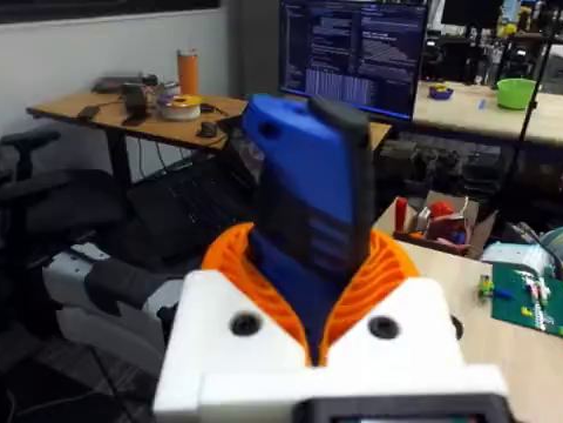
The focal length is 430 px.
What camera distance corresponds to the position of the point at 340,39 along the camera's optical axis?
1.516 meters

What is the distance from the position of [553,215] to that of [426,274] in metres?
1.597

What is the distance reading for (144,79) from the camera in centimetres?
237.4

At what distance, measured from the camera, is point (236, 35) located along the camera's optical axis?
3.573m

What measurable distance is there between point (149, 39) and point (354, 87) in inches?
68.79

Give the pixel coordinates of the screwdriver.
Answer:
[313, 200]

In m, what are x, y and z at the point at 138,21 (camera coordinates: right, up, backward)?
(-0.866, 1.156, -2.635)

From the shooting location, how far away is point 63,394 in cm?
163.0

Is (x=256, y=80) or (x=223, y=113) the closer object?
(x=223, y=113)

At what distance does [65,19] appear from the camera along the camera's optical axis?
7.295ft

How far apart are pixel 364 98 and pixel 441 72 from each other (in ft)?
6.387

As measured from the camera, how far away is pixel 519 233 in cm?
103.0

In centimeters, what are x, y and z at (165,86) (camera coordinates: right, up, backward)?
(-53.6, 58.2, -201.3)

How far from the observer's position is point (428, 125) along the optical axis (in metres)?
2.073

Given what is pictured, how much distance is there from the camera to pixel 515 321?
2.340 ft

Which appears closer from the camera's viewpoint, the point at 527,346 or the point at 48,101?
the point at 527,346

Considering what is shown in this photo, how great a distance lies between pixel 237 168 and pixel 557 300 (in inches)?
30.08
